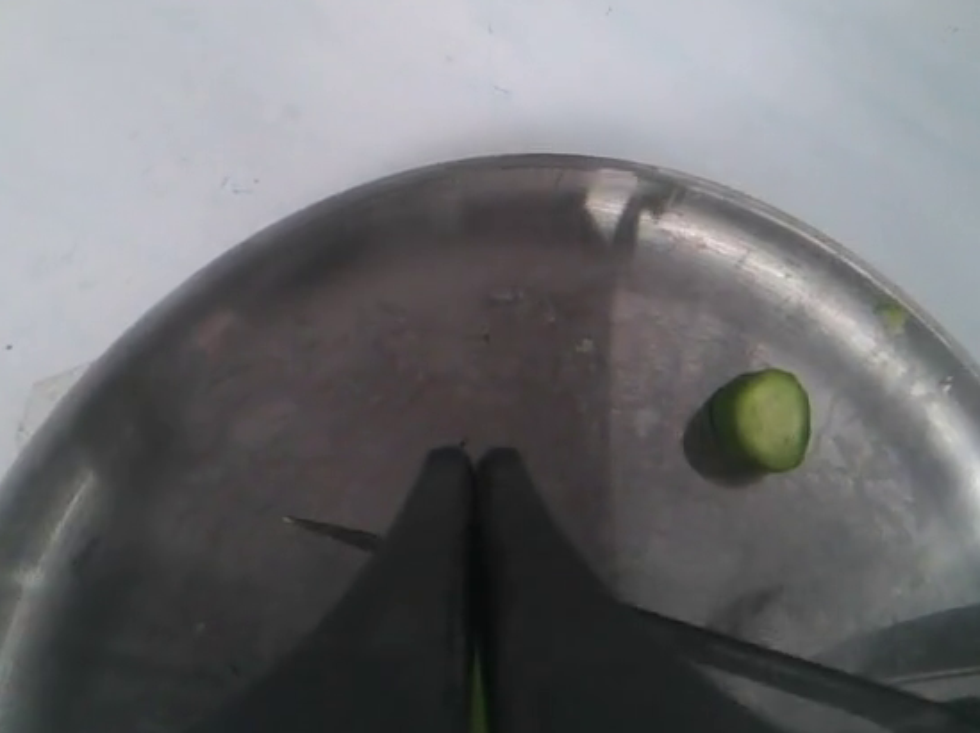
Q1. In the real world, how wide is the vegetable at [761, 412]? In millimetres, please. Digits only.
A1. 23

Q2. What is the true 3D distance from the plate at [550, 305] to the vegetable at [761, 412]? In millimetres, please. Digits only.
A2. 56

